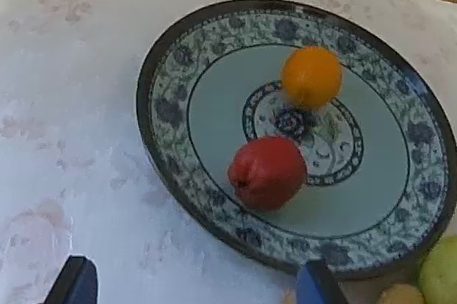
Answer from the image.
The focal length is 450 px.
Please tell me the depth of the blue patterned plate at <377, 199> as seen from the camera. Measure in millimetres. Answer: 211 millimetres
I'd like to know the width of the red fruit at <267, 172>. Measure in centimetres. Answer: 3.2 centimetres
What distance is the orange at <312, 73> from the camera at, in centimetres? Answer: 21.5 centimetres
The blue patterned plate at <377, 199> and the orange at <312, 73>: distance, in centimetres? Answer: 7.1 centimetres
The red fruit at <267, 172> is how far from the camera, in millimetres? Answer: 177 millimetres
